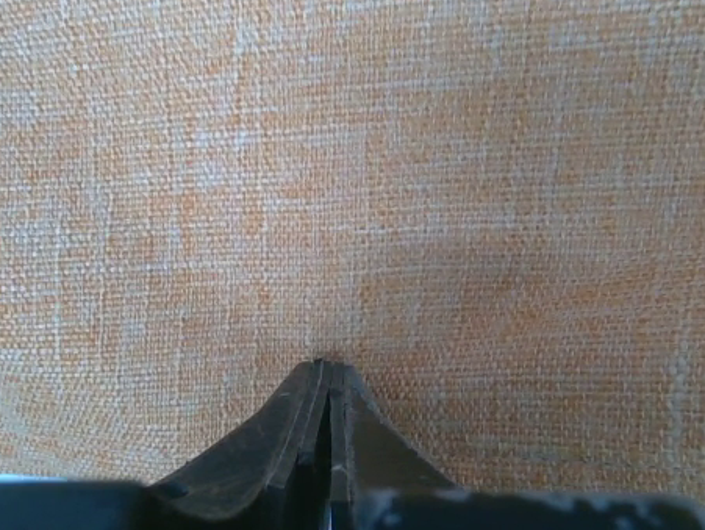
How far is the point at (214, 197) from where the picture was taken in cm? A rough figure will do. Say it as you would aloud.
Fifteen centimetres
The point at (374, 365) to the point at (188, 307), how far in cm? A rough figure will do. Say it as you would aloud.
Five centimetres
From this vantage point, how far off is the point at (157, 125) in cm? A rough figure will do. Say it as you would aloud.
Fourteen centimetres
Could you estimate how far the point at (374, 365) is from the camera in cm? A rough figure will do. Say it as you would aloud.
Fifteen centimetres
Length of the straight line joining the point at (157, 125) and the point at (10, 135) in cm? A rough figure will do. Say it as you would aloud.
Four centimetres
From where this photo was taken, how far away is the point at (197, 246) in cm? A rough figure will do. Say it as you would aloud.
Fifteen centimetres
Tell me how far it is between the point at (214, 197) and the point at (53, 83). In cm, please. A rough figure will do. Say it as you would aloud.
Five centimetres
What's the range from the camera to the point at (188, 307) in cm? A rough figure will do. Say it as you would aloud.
Sixteen centimetres
